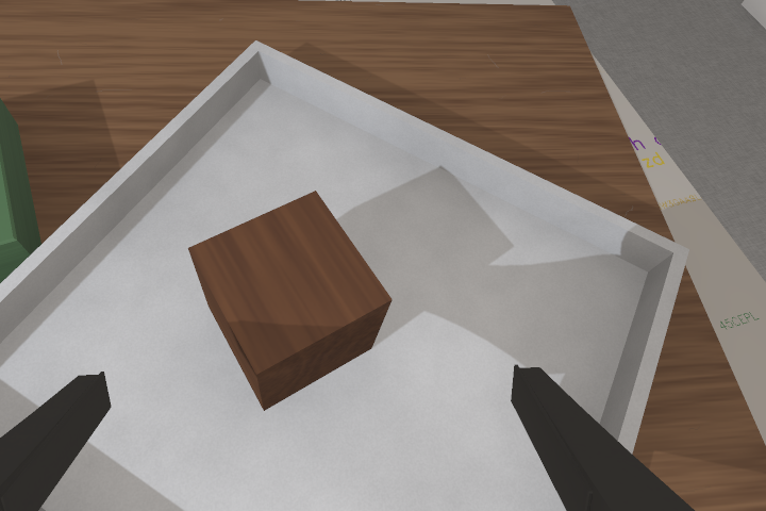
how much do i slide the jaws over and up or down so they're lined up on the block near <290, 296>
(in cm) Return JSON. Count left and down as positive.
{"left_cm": 0.7, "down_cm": -0.5}

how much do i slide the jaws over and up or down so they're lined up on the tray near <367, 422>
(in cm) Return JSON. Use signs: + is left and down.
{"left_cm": -1.6, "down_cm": 4.7}

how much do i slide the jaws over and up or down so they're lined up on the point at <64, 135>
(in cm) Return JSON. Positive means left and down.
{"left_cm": 11.7, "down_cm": -4.0}

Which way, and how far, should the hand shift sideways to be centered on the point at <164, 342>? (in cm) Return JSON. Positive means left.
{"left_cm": 5.7}

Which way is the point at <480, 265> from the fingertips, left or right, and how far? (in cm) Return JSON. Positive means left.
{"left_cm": -6.4}

